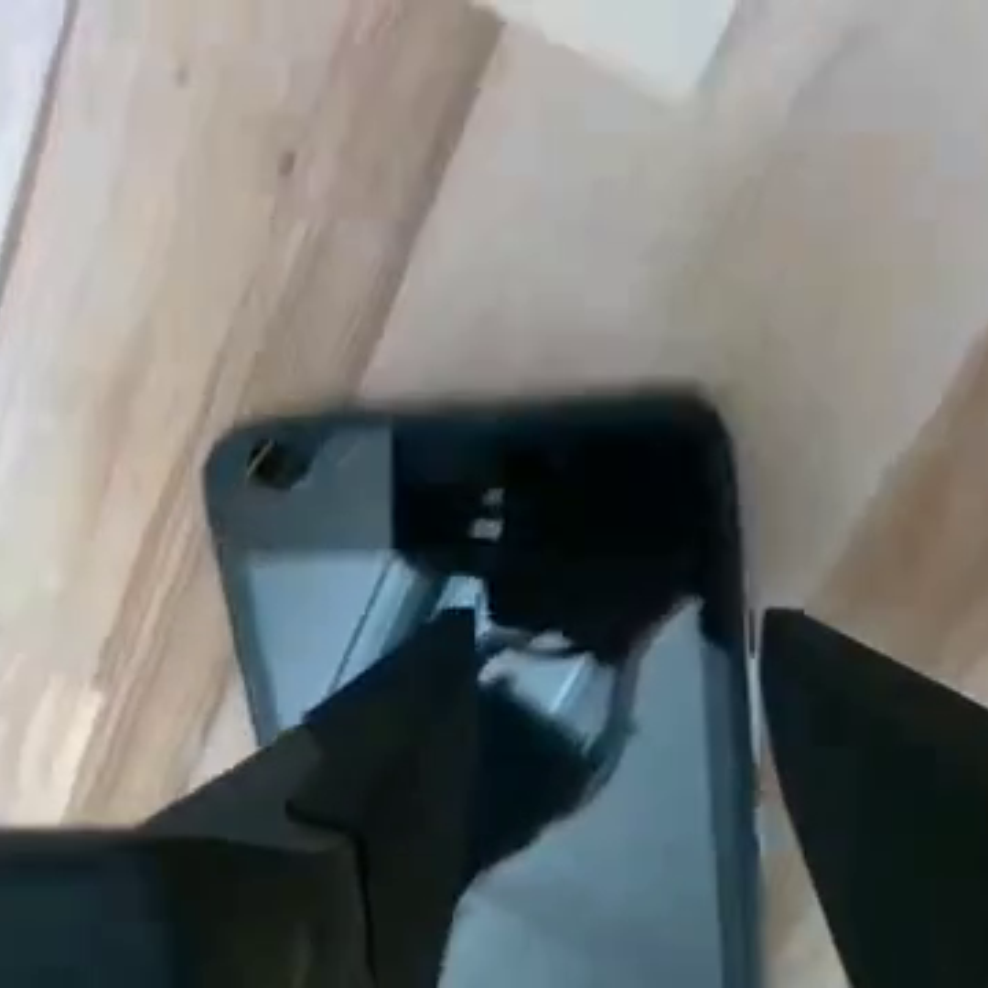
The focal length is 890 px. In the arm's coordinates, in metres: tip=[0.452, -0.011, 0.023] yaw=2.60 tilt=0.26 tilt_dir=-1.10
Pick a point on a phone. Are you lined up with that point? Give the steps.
Phone: pixel (536, 517)
Going straight down, the gripper lands at: (640, 631)
Gap right in the picture ~ -0.014 m
Gap up in the picture ~ 0.016 m
Picture right, in the arm's axes = (cos(yaw), sin(yaw)) = (cos(2.60), sin(2.60)) = (-0.857, 0.516)
Picture up, in the arm's axes = (-sin(yaw), cos(yaw)) = (-0.516, -0.857)
Move = gap right * picture right + gap up * picture up = -0.014 * (-0.857, 0.516) + 0.016 * (-0.516, -0.857) = (0.004, -0.021) m
New position = tip + move = (0.452, -0.011) + (0.004, -0.021) = (0.456, -0.032) m
Distance to move = sqrt(0.004**2 + (-0.021)**2) = 0.021 m
Lined up (within 0.02 m)? 0.021 >= 0.02, so no
